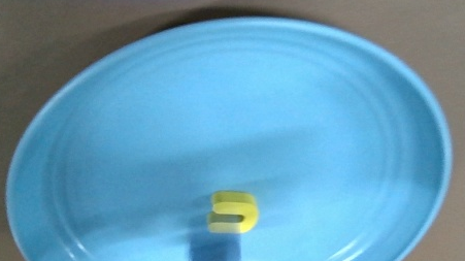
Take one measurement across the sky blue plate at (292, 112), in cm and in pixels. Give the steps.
Physical size ~ 18.3 cm
Edge pixels: (8, 215), (448, 134)
Size in pixels = sqrt((448 - 8)**2 + (215 - 134)**2) = 447 px
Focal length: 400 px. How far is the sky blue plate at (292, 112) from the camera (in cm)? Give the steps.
Depth = focal length * physical size / size in pixels = 400 * 18.3 / 447 = 16.4 cm
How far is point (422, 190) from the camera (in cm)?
19.1
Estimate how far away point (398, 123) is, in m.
0.177
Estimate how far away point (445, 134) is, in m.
0.161
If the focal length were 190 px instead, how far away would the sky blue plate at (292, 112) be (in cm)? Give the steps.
Depth = focal length * physical size / size in pixels = 190 * 18.3 / 447 = 7.8 cm
